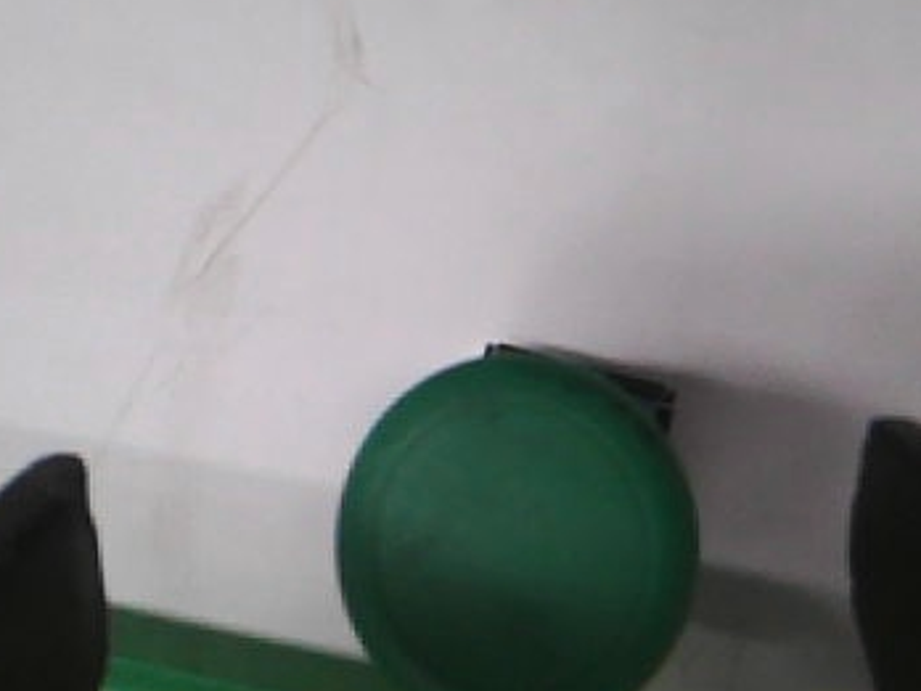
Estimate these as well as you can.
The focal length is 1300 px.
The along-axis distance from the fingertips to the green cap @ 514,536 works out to two centimetres.
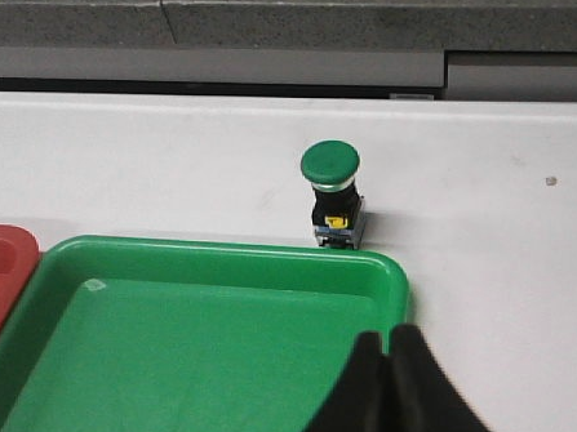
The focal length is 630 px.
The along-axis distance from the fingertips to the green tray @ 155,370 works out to twenty-four centimetres.
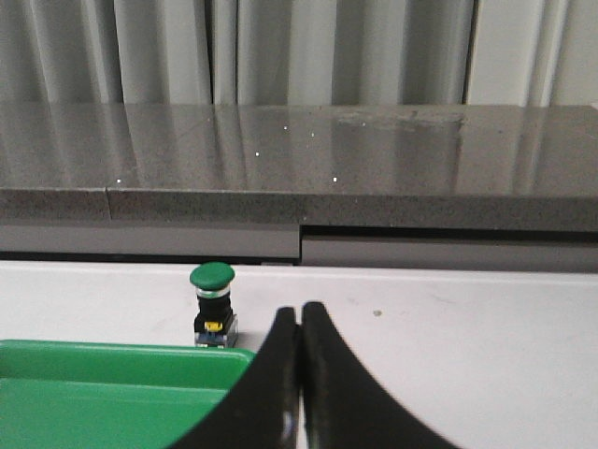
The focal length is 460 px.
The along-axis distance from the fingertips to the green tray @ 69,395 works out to twenty centimetres.
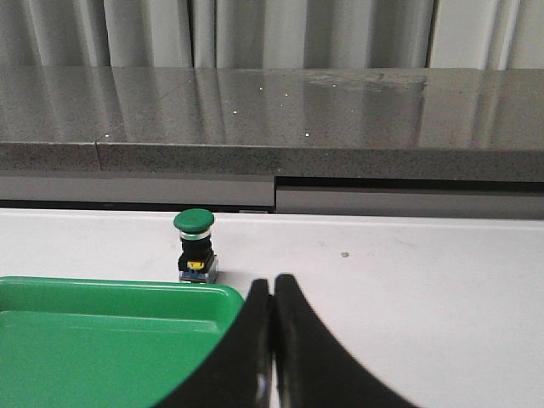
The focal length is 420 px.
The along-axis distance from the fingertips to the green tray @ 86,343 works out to nineteen centimetres.
